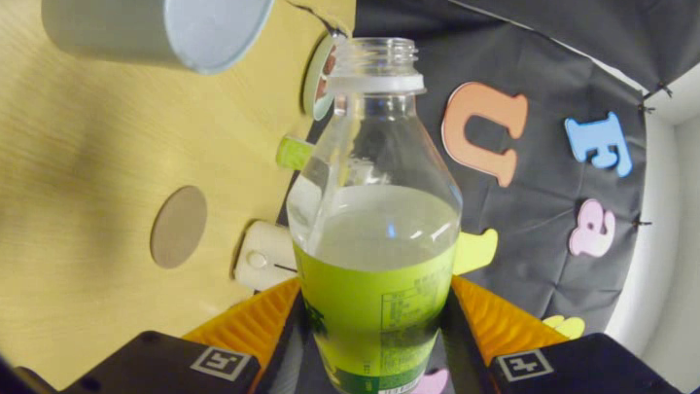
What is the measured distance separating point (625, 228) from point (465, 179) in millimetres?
821

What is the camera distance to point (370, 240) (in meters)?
0.090

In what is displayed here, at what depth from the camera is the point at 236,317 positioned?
105 mm

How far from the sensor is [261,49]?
295 millimetres

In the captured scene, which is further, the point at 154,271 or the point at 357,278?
the point at 154,271

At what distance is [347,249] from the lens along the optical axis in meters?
0.092

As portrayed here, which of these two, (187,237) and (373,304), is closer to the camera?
(373,304)

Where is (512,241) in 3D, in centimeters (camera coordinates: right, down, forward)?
(45.6, 16.1, 80.2)

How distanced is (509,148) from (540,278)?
0.481 m

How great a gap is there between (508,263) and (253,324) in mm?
867

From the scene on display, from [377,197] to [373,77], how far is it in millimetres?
41

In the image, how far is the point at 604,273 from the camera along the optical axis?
2.827 feet

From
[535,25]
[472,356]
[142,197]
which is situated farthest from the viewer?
[535,25]

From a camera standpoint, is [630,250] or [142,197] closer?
[142,197]

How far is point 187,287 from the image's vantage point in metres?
0.304

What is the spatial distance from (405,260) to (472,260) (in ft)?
2.575

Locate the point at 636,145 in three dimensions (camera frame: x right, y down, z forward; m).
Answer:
(1.201, -0.190, 0.884)

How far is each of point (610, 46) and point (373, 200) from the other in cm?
131.1

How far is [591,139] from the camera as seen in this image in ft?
2.773

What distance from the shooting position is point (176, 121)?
0.207 m

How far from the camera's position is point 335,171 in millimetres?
94

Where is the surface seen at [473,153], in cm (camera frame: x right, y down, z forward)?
(33.1, -12.8, 78.4)

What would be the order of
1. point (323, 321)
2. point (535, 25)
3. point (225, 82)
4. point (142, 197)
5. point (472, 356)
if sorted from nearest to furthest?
point (472, 356)
point (323, 321)
point (142, 197)
point (225, 82)
point (535, 25)
